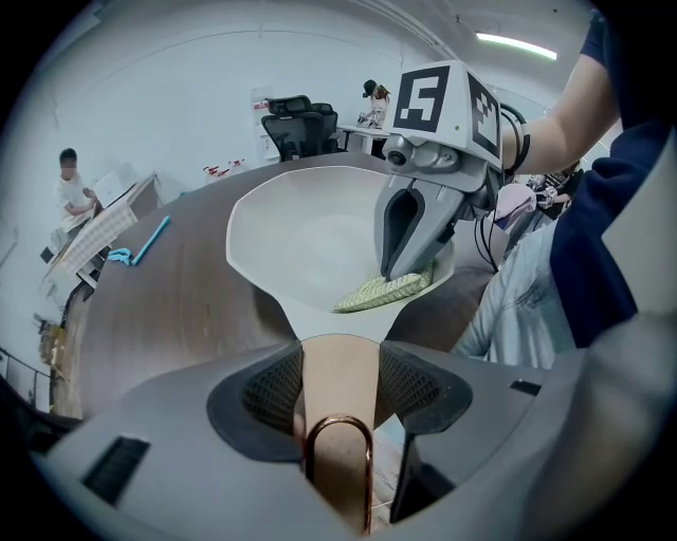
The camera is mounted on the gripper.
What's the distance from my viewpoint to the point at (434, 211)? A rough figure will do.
0.12 m
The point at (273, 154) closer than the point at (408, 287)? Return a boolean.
false
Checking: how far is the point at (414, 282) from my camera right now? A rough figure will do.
0.13 m
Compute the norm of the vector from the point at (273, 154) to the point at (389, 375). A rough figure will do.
2.57 m
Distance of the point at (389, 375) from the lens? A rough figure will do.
0.08 m
